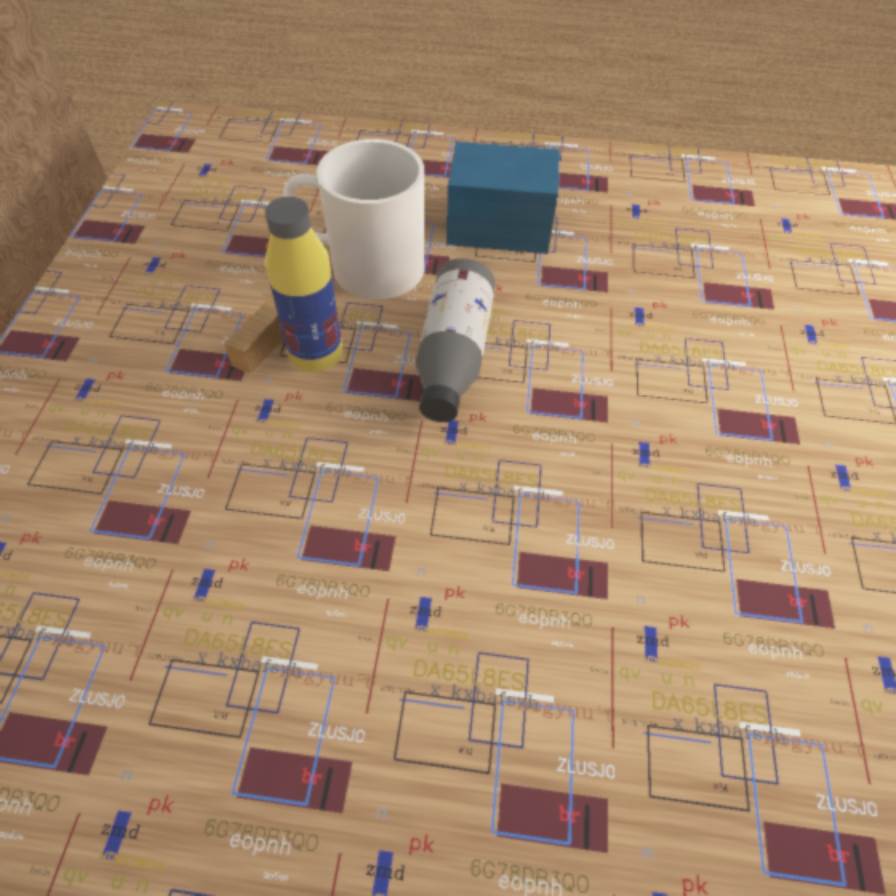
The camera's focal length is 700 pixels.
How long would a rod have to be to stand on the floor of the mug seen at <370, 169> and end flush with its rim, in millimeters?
approximately 95mm

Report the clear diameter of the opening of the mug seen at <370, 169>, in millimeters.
approximately 80mm

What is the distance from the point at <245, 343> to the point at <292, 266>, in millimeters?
approximately 97mm

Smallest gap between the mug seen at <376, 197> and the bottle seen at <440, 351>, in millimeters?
approximately 26mm

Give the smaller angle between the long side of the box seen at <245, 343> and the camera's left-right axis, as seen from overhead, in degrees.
approximately 61°

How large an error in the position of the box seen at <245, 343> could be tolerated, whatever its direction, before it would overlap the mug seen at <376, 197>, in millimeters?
approximately 57mm

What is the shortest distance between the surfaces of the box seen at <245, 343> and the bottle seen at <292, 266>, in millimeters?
approximately 8mm

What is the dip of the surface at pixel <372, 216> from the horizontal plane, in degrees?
approximately 89°

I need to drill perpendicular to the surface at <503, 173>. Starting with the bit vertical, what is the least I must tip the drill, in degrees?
approximately 0°

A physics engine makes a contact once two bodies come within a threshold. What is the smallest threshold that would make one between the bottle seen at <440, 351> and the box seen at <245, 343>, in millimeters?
approximately 115mm

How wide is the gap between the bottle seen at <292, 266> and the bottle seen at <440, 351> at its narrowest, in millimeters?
approximately 68mm

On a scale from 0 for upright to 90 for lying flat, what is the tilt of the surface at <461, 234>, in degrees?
approximately 0°

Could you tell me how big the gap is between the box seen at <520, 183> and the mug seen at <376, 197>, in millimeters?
approximately 28mm

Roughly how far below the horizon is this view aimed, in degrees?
approximately 56°

